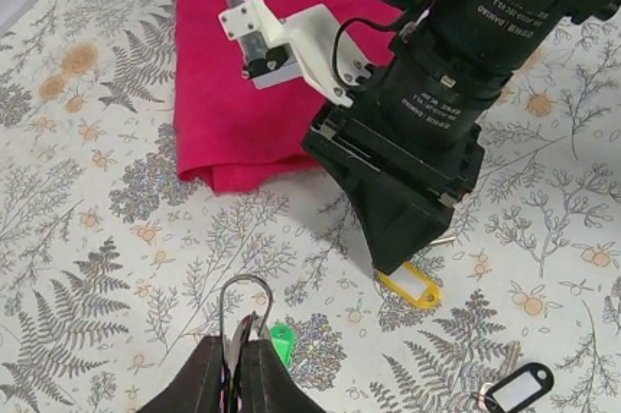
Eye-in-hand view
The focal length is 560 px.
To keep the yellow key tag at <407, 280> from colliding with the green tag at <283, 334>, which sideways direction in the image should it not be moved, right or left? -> Left.
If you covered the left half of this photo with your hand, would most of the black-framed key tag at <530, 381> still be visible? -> Yes.
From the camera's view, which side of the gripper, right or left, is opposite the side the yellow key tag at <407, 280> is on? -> Left.
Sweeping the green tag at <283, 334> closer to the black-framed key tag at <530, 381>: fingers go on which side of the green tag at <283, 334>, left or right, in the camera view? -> Left.
